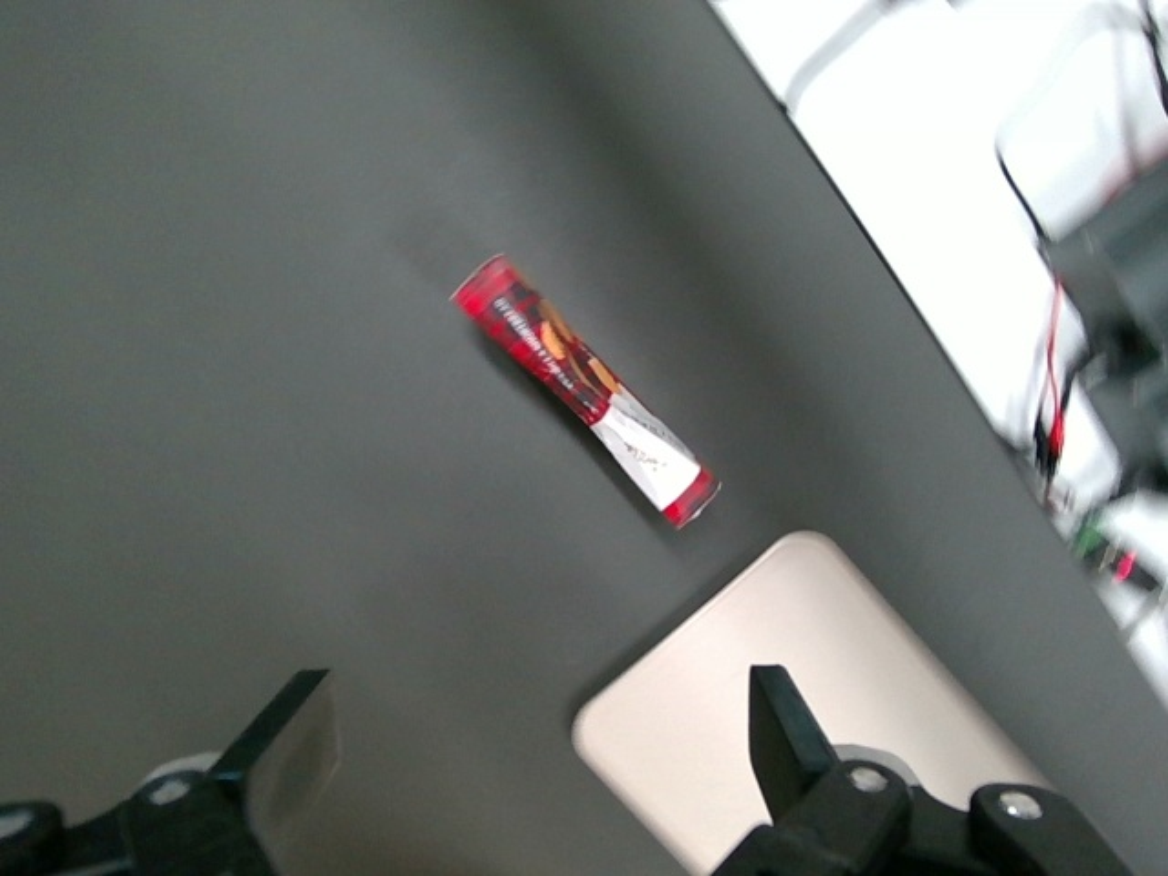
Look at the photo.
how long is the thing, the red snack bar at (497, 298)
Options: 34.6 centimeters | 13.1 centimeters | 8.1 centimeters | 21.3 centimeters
21.3 centimeters
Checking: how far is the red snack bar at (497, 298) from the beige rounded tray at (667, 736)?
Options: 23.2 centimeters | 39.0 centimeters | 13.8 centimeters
39.0 centimeters
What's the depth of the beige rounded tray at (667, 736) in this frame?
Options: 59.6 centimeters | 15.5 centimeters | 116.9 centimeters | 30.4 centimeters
59.6 centimeters
